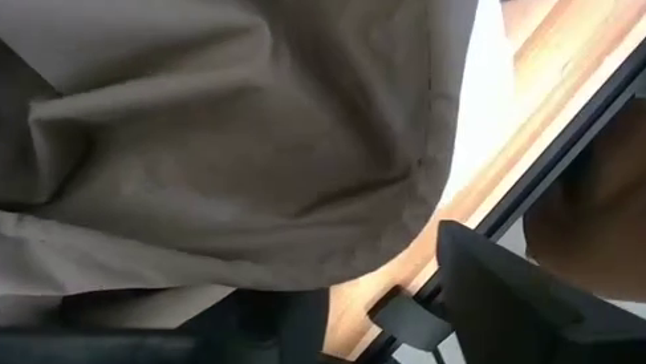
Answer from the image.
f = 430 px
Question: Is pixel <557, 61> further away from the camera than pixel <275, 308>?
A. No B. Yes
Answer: B

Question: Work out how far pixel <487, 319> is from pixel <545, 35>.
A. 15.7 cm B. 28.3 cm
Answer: A

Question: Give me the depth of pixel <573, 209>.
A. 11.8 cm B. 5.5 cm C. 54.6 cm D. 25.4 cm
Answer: C

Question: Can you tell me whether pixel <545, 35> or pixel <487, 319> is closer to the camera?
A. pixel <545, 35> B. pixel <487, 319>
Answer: B

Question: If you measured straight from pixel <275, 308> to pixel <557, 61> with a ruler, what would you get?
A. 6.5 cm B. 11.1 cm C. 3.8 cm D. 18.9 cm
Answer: D

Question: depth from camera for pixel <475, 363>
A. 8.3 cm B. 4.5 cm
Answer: A

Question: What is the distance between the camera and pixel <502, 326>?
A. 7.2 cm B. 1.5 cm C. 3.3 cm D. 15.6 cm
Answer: A

